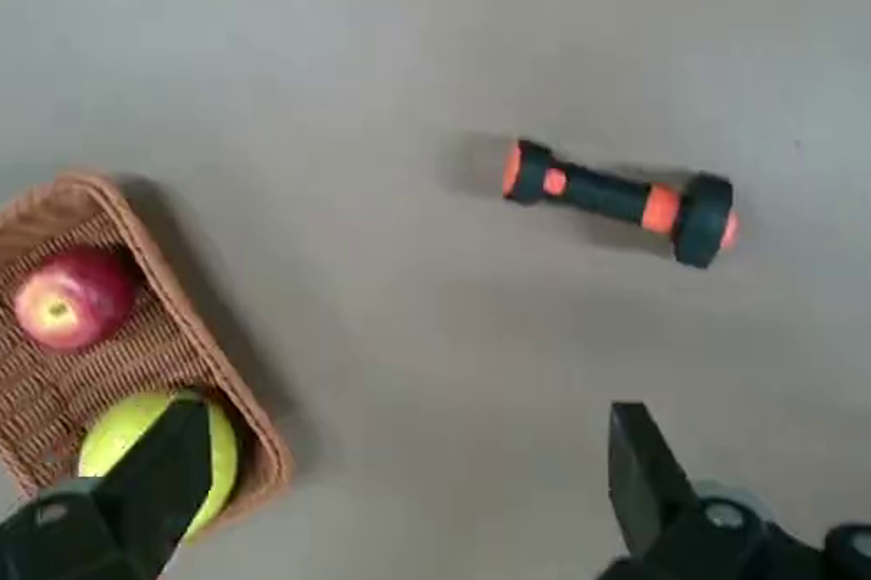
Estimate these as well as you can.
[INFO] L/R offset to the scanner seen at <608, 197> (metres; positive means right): 0.120
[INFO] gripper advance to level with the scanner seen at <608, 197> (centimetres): 35.4
